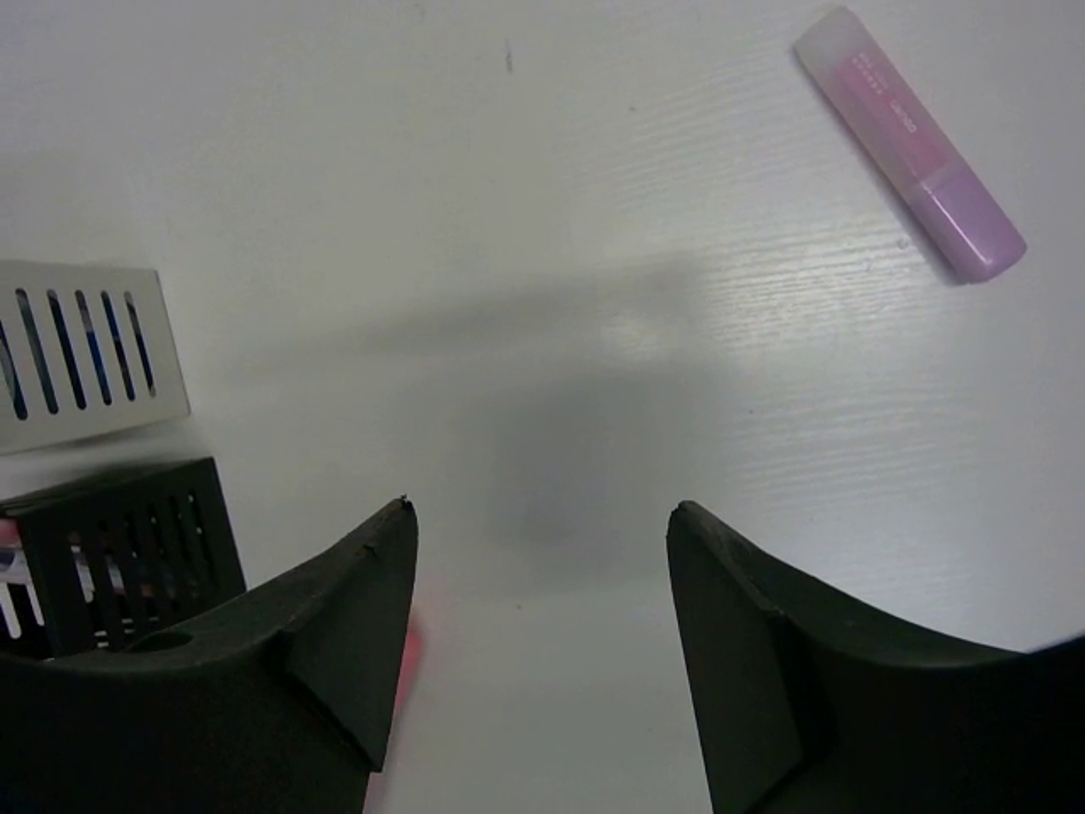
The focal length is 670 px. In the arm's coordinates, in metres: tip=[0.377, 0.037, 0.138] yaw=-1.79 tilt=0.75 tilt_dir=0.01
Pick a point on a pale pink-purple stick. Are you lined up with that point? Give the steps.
Pale pink-purple stick: pixel (914, 143)
Going straight down, the gripper lands at: (615, 421)
Offset right in the picture ≈ 0.113 m
Offset up in the picture ≈ 0.110 m
Picture right, in the arm's axes = (cos(yaw), sin(yaw)) = (cos(-1.79), sin(-1.79)) = (-0.217, -0.976)
Picture up, in the arm's axes = (-sin(yaw), cos(yaw)) = (0.976, -0.217)
Move = offset right × picture right + offset up × picture up = 0.113 × (-0.217, -0.976) + 0.110 × (0.976, -0.217) = (0.083, -0.134) m
New position = tip + move = (0.377, 0.037) + (0.083, -0.134) = (0.460, -0.097) m
Length of the move = √(0.083² + (-0.134)²) = 0.158 m
Lined up (within 0.02 m)? 0.158 ≥ 0.02, so no
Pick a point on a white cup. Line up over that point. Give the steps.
White cup: pixel (85, 348)
Going straight down, the gripper lands at: (615, 421)
Offset right in the picture ≈ -0.220 m
Offset up in the picture ≈ 0.033 m
Picture right, in the arm's axes = (cos(yaw), sin(yaw)) = (cos(-1.79), sin(-1.79)) = (-0.217, -0.976)
Picture up, in the arm's axes = (-sin(yaw), cos(yaw)) = (0.976, -0.217)
Move = offset right × picture right + offset up × picture up = -0.220 × (-0.217, -0.976) + 0.033 × (0.976, -0.217) = (0.080, 0.208) m
New position = tip + move = (0.377, 0.037) + (0.080, 0.208) = (0.457, 0.245) m
Length of the move = √(0.080² + 0.208²) = 0.223 m
Lined up already (within 0.02 m)? 0.223 ≥ 0.02, so no
